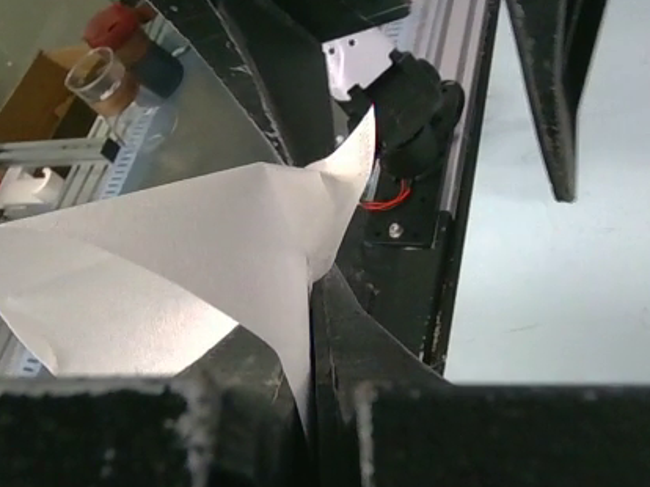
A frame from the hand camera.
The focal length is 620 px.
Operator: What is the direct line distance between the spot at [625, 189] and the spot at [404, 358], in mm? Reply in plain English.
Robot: Straight-line distance, the spot at [625, 189] to the spot at [404, 358]: 536 mm.
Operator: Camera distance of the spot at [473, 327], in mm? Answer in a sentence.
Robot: From the lens, the spot at [473, 327] is about 553 mm away.
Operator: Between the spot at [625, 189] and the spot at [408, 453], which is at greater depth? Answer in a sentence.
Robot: Of the spot at [625, 189] and the spot at [408, 453], the more distant from the viewpoint is the spot at [625, 189].
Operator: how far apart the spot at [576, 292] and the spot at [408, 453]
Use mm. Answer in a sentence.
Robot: The distance of the spot at [576, 292] from the spot at [408, 453] is about 539 mm.
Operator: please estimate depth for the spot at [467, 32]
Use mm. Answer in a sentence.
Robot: From the look of it, the spot at [467, 32] is 715 mm from the camera.
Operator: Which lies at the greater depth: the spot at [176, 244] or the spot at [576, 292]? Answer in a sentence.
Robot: Given the spot at [176, 244] and the spot at [576, 292], the farther one from the lens is the spot at [576, 292].
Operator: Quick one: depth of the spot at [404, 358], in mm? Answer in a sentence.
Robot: Seen from the camera, the spot at [404, 358] lies at a depth of 86 mm.
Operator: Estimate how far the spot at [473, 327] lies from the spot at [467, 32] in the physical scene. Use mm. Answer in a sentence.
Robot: Measured point to point, the spot at [467, 32] and the spot at [473, 327] are 365 mm apart.
